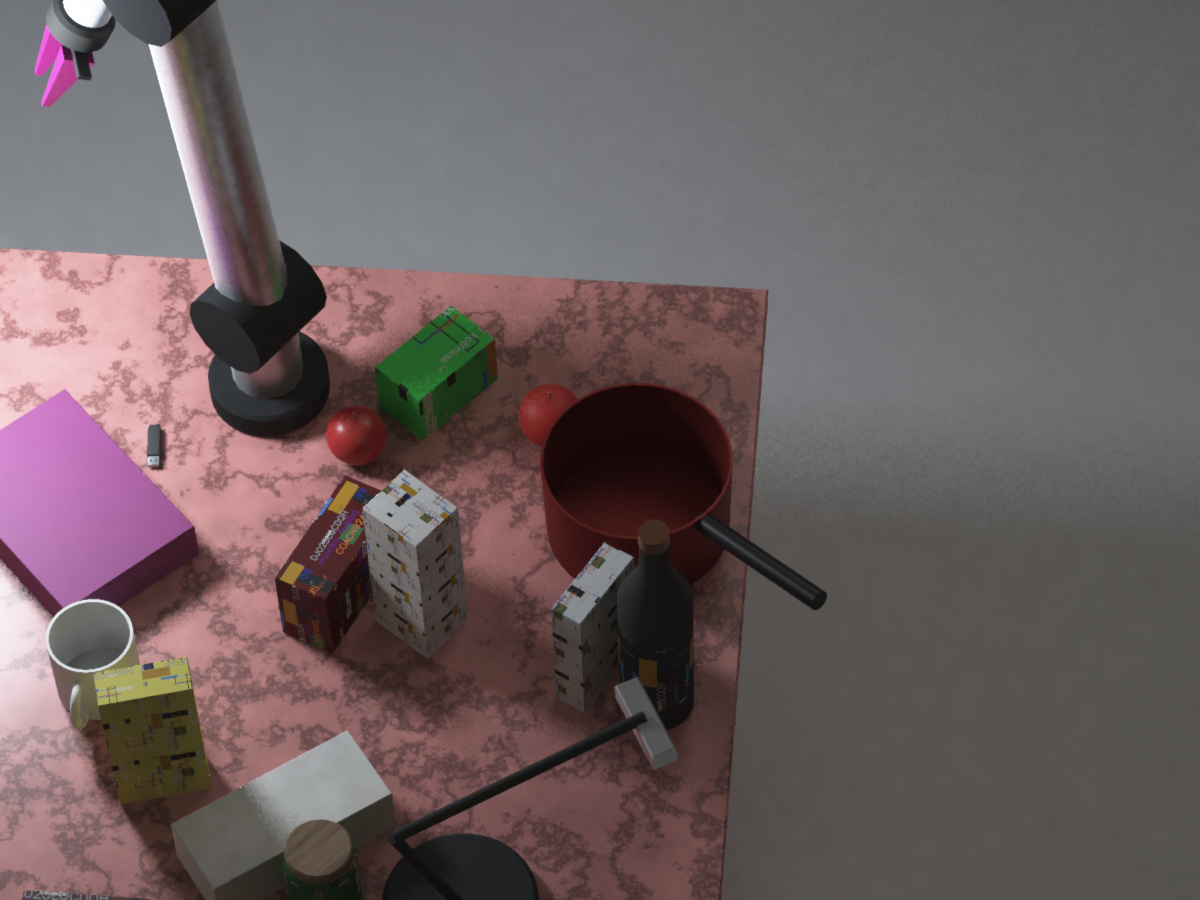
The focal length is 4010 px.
(1) Is the separation between the pot seen at (646, 475) and the camera under 7.2m?
(A) Yes
(B) No
Solution: (A) Yes
(2) In this picture, how far from the camera is the jar seen at (321, 863)?
(A) 1.07m
(B) 1.65m
(C) 2.52m
(D) 3.87m
Solution: (D) 3.87m
(3) What's the straight distance from the pot seen at (646, 475) over to the surface at (164, 787)?
(A) 0.63m
(B) 0.37m
Solution: (A) 0.63m
(4) Looking at this photo, what's the depth of the box seen at (589, 628)?
(A) 4.00m
(B) 1.90m
(C) 0.43m
(D) 0.90m
Solution: (A) 4.00m
(5) The surface at (743, 655) — depth?
(A) 4.96m
(B) 3.41m
Solution: (A) 4.96m
(6) Let me know the depth of the surface at (86, 616).
(A) 4.11m
(B) 1.90m
(C) 0.88m
(D) 0.40m
Solution: (A) 4.11m
(7) What's the range from the camera to the surface at (457, 511)?
(A) 2.00m
(B) 4.01m
(C) 8.05m
Solution: (B) 4.01m
(8) Quick one: depth of the surface at (35, 466)?
(A) 7.39m
(B) 4.24m
Solution: (B) 4.24m
